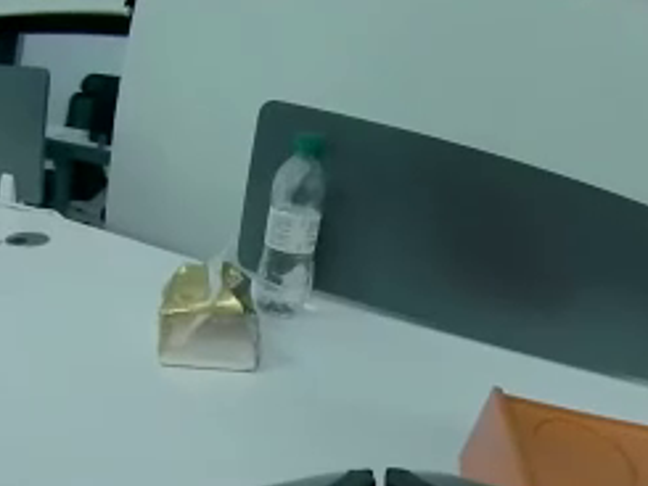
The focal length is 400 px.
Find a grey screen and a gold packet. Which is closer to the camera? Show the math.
Grey screen: at (556, 252), depth ≈ 49.1 cm
Gold packet: at (212, 320), depth ≈ 34.4 cm
Depths: 34.4 < 49.1
Closer to the camera: gold packet
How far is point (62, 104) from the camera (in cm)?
224.5
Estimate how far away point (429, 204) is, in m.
0.495
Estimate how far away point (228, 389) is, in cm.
33.9
